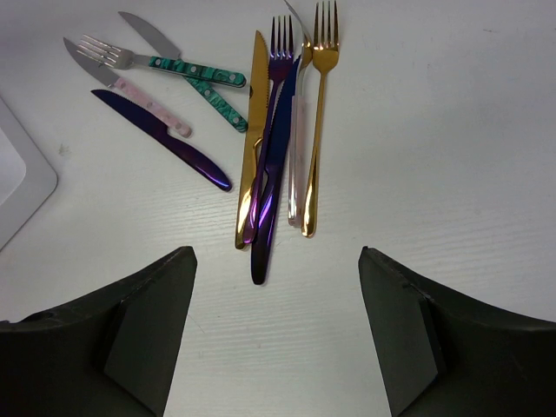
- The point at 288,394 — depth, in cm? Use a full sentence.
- From where the picture was taken, the point at 288,394 is about 26.3cm away.
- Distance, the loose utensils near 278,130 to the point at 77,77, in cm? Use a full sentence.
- The real-world distance between the loose utensils near 278,130 and the point at 77,77 is approximately 26.3cm.
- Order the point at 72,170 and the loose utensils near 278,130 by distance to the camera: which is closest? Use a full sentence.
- Of the point at 72,170 and the loose utensils near 278,130, the lower depth value goes to the loose utensils near 278,130.
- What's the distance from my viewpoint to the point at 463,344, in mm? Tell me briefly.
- From the lens, the point at 463,344 is about 64mm away.
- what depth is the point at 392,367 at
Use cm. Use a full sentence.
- From the viewpoint of this photo, the point at 392,367 is 10.5cm away.
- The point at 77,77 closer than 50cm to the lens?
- yes
